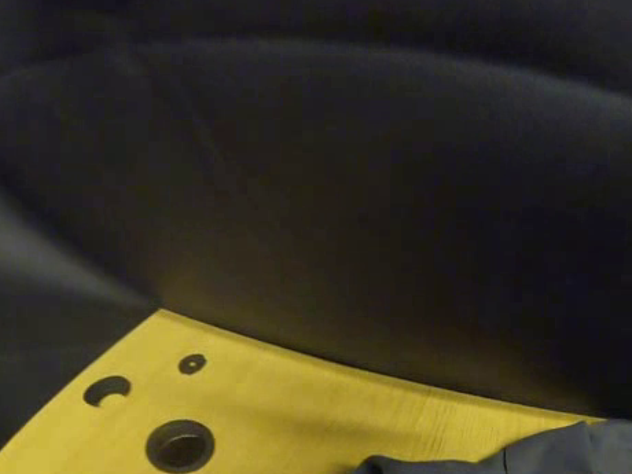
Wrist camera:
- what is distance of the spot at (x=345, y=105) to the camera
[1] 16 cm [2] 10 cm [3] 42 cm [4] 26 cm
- 1
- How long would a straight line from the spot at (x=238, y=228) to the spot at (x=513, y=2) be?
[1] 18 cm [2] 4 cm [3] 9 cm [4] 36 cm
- 1
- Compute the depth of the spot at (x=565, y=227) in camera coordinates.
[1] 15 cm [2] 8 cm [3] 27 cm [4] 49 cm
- 1
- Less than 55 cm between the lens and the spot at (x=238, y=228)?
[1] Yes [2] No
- 1
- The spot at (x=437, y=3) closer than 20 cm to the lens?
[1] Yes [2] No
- 1
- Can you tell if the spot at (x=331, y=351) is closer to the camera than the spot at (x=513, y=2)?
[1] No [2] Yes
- 1
